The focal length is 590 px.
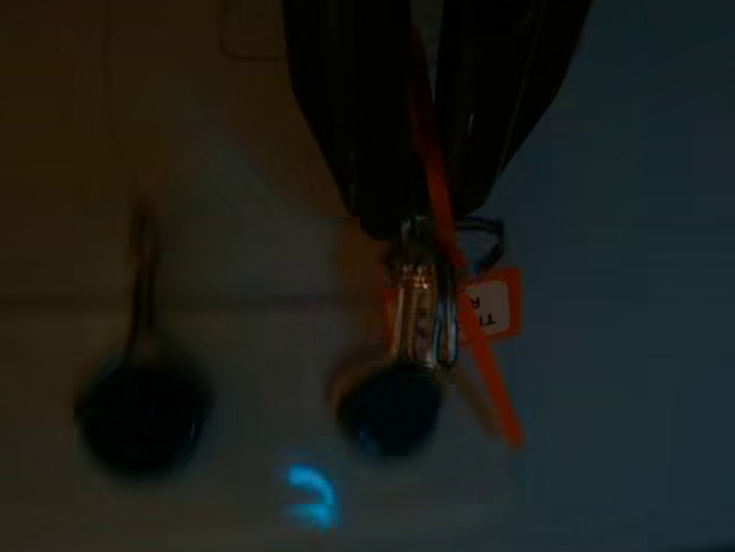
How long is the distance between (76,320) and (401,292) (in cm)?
6.3

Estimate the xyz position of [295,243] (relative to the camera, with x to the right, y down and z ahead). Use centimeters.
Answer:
(-1.5, -0.7, 12.4)

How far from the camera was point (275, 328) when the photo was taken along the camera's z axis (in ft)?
0.398

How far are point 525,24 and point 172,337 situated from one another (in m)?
0.085

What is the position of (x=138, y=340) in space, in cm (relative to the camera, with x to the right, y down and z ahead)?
(-4.5, 1.3, 11.5)

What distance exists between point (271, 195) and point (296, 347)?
3.2 cm

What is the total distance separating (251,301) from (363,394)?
3.0cm

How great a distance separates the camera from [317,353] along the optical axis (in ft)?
0.401

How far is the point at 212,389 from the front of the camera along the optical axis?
0.385ft

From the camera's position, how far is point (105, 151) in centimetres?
11.8

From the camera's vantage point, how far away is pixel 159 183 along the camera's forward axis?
0.394 ft

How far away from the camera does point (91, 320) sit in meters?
0.114

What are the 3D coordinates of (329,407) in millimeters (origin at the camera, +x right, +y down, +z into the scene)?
(-8, 27, 121)

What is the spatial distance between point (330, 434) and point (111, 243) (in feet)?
0.193

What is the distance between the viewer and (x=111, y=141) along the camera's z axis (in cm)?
11.9

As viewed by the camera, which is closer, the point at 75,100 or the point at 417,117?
the point at 417,117

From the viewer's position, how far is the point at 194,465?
0.115 meters

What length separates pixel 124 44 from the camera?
0.399 ft

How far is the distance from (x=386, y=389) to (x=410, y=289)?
2.5 centimetres

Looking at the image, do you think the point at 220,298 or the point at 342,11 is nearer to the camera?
the point at 342,11
